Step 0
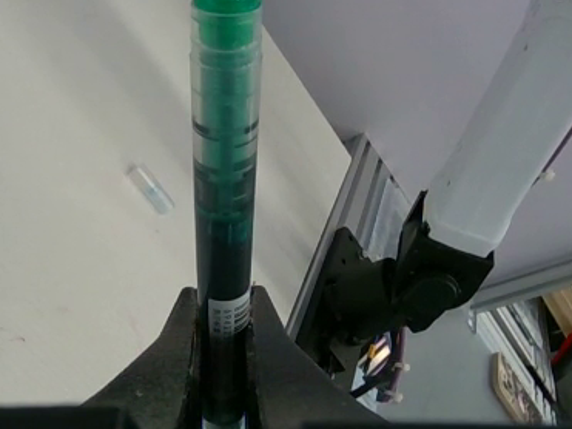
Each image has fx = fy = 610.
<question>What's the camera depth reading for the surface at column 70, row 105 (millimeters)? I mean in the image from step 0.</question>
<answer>The surface at column 70, row 105 appears at a camera distance of 395 mm.</answer>
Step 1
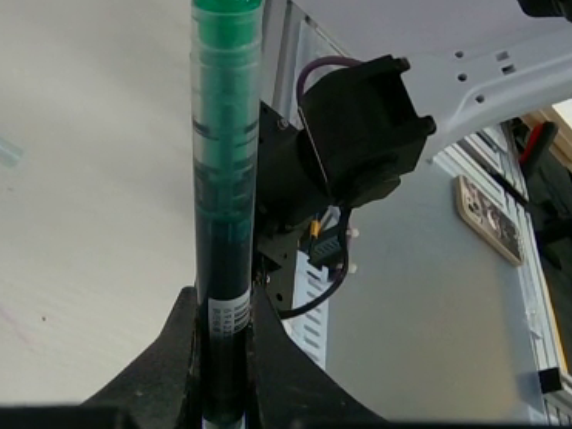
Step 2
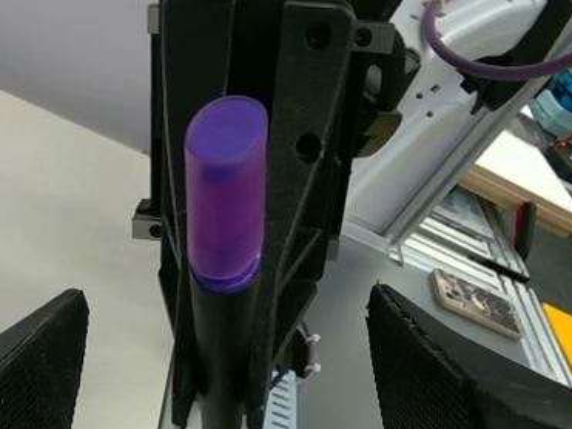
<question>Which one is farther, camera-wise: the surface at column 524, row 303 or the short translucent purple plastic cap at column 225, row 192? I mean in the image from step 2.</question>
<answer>Depth comparison of the surface at column 524, row 303 and the short translucent purple plastic cap at column 225, row 192: the farther is the surface at column 524, row 303.</answer>
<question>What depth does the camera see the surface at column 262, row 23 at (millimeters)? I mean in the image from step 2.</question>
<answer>The range from the camera to the surface at column 262, row 23 is 187 mm.</answer>
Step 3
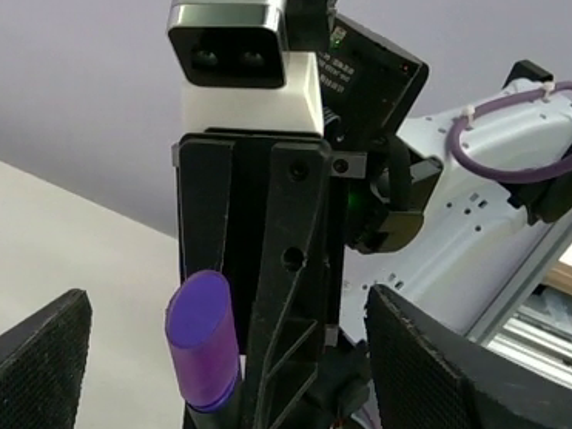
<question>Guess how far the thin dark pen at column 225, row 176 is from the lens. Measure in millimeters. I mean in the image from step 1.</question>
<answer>The thin dark pen at column 225, row 176 lies at roughly 90 mm from the camera.</answer>
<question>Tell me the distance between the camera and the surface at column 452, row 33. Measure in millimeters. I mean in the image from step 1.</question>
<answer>Measured from the camera, the surface at column 452, row 33 is 742 mm away.</answer>
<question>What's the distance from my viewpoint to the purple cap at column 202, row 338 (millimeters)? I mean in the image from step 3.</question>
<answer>Relative to the camera, the purple cap at column 202, row 338 sits at a depth of 157 mm.</answer>
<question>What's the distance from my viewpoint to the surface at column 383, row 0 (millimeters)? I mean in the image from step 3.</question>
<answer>Relative to the camera, the surface at column 383, row 0 sits at a depth of 730 mm.</answer>
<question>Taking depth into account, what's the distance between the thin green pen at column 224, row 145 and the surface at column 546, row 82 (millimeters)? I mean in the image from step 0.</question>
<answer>The thin green pen at column 224, row 145 and the surface at column 546, row 82 sit about 347 mm from each other.</answer>
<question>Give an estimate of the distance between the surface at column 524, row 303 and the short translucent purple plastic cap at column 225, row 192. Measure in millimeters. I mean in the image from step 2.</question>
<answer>Going straight from the surface at column 524, row 303 to the short translucent purple plastic cap at column 225, row 192 covers 984 mm.</answer>
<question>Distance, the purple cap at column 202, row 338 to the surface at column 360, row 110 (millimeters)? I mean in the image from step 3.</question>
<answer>The straight-line distance between the purple cap at column 202, row 338 and the surface at column 360, row 110 is 175 mm.</answer>
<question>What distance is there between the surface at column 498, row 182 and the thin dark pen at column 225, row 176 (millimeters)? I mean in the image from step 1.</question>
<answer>The distance of the surface at column 498, row 182 from the thin dark pen at column 225, row 176 is about 945 mm.</answer>
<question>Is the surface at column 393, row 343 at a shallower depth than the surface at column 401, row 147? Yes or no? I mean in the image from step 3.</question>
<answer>yes</answer>
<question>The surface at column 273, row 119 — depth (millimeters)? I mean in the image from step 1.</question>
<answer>Measured from the camera, the surface at column 273, row 119 is 557 mm away.</answer>
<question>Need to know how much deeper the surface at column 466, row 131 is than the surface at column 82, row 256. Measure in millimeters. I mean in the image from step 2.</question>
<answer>The difference in camera distance, the surface at column 466, row 131 minus the surface at column 82, row 256, is 237 mm.</answer>
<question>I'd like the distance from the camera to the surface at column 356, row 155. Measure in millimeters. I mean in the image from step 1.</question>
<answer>The camera sees the surface at column 356, row 155 at a depth of 402 mm.</answer>
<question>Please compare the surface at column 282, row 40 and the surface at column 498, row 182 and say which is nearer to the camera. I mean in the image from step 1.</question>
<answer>In the comparison between the surface at column 282, row 40 and the surface at column 498, row 182, the closer to the camera is the surface at column 282, row 40.</answer>
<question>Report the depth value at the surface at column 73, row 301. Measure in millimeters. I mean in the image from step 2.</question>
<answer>The surface at column 73, row 301 sits 137 mm from the camera.</answer>
